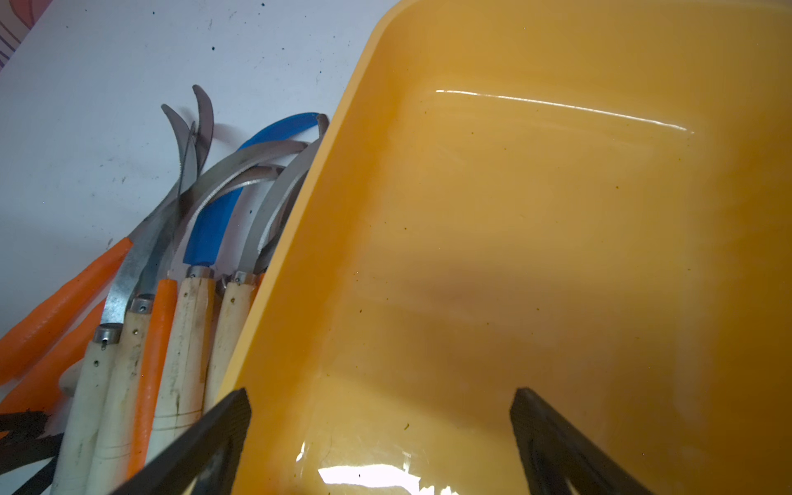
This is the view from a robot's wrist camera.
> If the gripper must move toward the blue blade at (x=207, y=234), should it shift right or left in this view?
left
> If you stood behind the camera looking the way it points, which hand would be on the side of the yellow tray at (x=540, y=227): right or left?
right
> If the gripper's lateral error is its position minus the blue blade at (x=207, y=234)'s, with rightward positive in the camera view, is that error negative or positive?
positive
